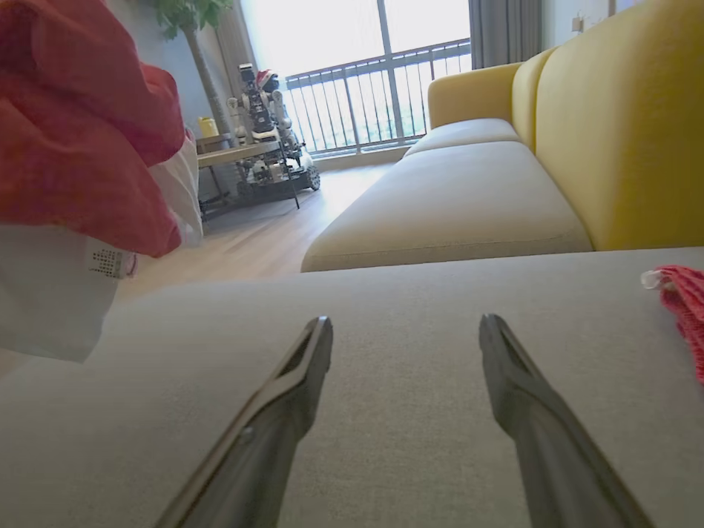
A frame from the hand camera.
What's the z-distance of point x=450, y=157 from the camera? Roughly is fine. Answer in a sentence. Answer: The estimated depth of point x=450, y=157 from the camera is 134 centimetres.
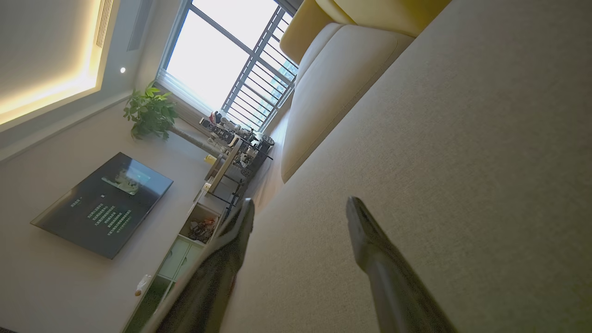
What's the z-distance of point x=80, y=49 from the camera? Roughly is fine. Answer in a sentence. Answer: The estimated depth of point x=80, y=49 from the camera is 255 centimetres.
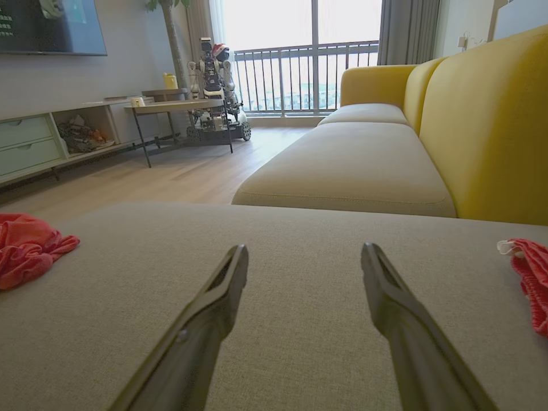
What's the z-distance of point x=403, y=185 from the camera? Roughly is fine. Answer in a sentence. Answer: The estimated depth of point x=403, y=185 from the camera is 67 centimetres.
